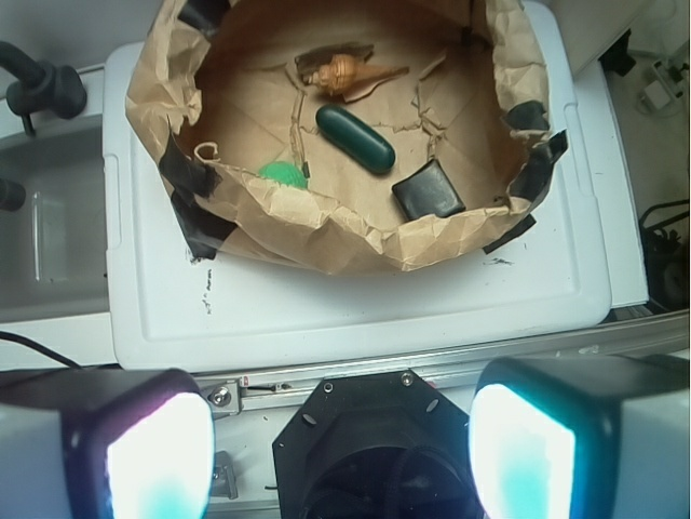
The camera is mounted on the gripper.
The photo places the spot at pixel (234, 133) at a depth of 286mm.
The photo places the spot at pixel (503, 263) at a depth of 276mm.
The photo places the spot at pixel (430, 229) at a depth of 195mm.
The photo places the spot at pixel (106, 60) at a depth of 304mm.
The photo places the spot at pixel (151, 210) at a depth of 288mm.
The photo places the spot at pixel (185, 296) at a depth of 281mm.
